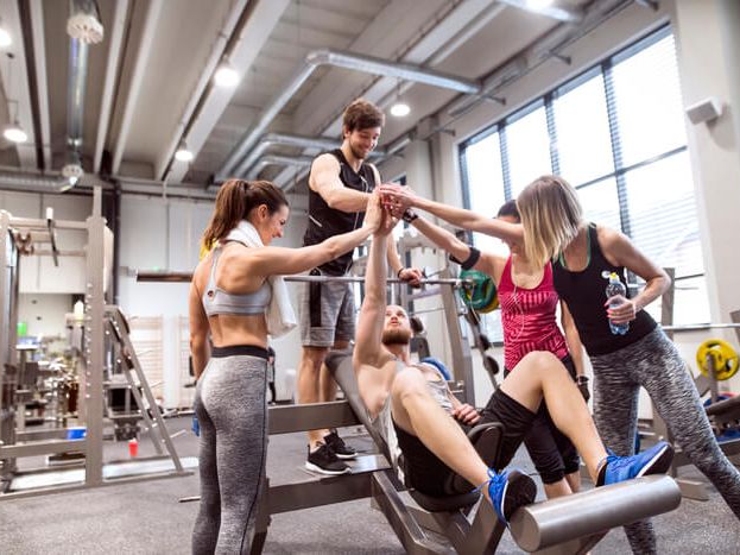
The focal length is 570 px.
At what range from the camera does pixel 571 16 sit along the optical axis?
5.90 metres

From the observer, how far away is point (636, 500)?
1402mm

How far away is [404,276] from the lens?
2.60 m

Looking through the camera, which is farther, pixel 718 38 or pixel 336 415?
pixel 718 38

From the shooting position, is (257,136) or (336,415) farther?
(257,136)

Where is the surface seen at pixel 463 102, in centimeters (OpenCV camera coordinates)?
(125, -233, 761)

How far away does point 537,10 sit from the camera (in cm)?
549

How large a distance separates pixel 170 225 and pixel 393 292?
8.29 meters

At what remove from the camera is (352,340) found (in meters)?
2.76

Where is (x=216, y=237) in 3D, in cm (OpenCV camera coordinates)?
(-50, -13, 186)

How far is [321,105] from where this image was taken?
844cm

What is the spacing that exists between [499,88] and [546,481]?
20.8 ft

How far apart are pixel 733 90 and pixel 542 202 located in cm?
405

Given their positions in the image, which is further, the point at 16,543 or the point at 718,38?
the point at 718,38

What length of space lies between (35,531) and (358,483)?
6.28ft

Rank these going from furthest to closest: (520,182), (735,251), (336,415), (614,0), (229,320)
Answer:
1. (520,182)
2. (614,0)
3. (735,251)
4. (336,415)
5. (229,320)

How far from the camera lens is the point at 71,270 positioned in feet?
33.8

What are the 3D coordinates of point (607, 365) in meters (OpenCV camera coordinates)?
(0.82, 0.30, 1.97)

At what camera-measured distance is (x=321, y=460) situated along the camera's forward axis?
2486 mm

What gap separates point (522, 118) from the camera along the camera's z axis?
7.46 meters

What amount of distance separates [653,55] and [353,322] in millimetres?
4943

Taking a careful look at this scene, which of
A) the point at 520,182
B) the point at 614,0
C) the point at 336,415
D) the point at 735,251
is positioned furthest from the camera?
the point at 520,182

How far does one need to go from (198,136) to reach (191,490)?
5806mm
